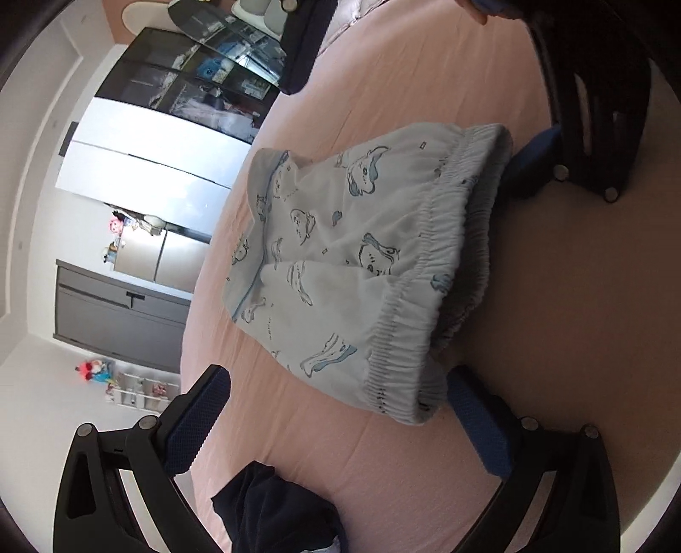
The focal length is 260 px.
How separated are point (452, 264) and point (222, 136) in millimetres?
1996

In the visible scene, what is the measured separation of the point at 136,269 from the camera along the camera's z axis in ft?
5.13

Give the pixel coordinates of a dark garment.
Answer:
(264, 506)

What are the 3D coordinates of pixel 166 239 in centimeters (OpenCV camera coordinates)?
(-126.6, -39.1, 159.7)

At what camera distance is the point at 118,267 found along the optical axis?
1.48 metres

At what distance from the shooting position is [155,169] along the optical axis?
1336 mm

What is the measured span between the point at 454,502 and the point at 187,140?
2062 millimetres

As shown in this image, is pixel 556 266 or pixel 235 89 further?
pixel 235 89

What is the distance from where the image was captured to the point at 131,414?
5.129ft

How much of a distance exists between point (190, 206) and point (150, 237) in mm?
391

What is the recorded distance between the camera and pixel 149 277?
1643mm

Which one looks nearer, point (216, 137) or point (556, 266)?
point (556, 266)

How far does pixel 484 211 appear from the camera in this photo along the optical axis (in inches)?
3.31

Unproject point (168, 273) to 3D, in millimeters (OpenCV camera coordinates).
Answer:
(-1311, -146, 1711)

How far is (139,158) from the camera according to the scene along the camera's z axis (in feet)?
4.07

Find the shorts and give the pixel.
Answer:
(341, 255)

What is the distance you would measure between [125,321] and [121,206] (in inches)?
48.80

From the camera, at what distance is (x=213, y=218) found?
66.59 inches
